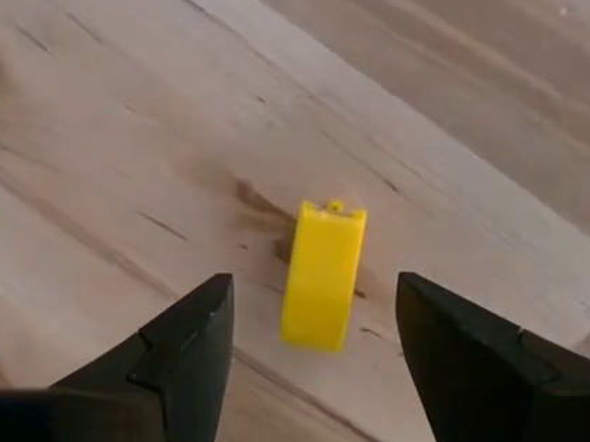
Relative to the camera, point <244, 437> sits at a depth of 16.3 cm.
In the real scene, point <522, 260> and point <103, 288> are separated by 13.4 cm, point to point.
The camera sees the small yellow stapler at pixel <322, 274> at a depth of 11.9 cm.
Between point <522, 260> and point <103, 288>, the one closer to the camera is point <522, 260>.
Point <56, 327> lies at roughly 16.4 cm from the camera.
